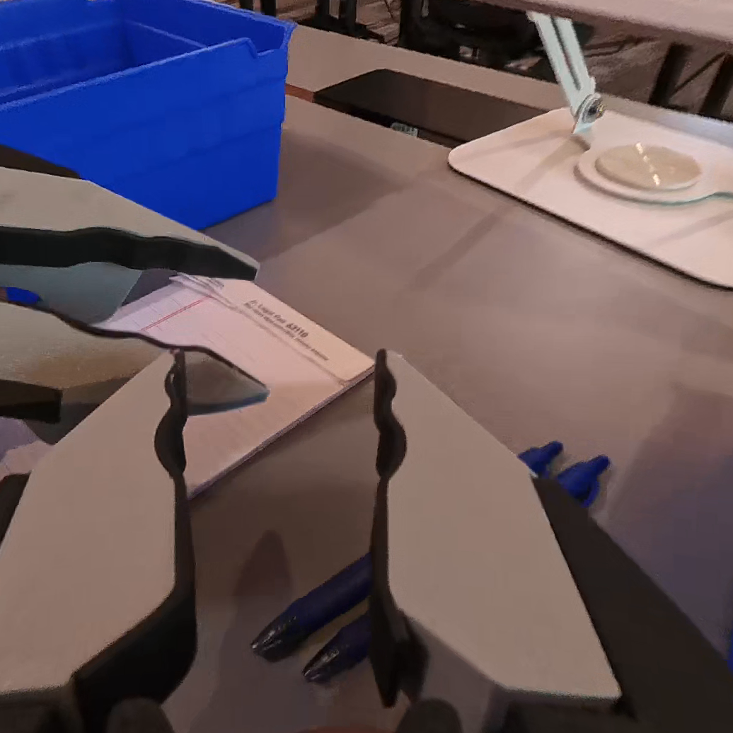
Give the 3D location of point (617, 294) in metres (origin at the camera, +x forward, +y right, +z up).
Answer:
(0.332, 0.129, 0.036)

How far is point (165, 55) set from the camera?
16.74 inches

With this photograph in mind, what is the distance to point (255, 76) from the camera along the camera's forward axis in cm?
33.0

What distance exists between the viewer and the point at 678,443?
0.25m

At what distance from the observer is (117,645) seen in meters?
0.06

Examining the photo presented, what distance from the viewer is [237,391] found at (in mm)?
171

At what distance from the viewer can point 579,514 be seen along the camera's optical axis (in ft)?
0.29

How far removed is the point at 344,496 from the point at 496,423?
7.7cm

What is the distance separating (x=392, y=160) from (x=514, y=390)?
0.822 feet

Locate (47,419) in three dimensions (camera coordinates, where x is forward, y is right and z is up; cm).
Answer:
(14.0, -8.6, -1.4)

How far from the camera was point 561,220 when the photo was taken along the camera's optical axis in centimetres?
39.0

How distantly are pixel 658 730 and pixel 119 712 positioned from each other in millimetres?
56

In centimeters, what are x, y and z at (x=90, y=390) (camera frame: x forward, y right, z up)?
(14.1, -7.4, -0.7)

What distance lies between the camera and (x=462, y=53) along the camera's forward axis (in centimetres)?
294.2

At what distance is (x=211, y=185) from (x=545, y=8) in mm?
201

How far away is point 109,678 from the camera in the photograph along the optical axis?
0.192ft
